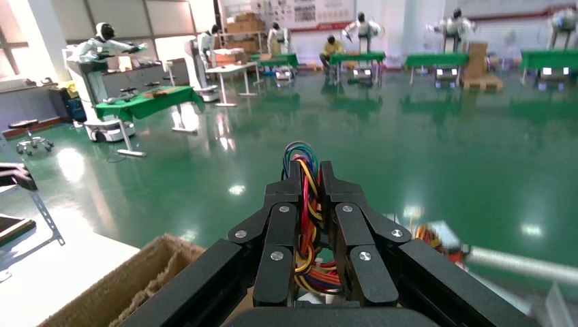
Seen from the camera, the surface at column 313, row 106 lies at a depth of 18.7 ft.
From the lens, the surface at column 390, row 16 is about 25.3 ft away.
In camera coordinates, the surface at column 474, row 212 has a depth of 8.3 ft.
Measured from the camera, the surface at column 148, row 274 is 2.2 ft away.
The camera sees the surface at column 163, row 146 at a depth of 13.8 ft.
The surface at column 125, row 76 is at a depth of 23.2 ft.
